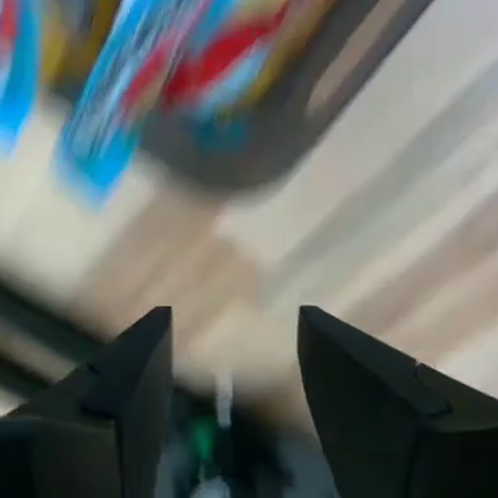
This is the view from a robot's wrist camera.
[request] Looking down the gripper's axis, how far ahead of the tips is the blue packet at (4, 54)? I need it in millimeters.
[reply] 22
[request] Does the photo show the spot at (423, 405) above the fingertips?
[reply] no
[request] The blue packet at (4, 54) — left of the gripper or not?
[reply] yes
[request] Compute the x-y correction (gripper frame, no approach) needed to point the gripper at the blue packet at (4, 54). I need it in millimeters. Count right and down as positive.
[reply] (-55, -62)
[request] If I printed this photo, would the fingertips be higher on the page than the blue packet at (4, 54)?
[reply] no
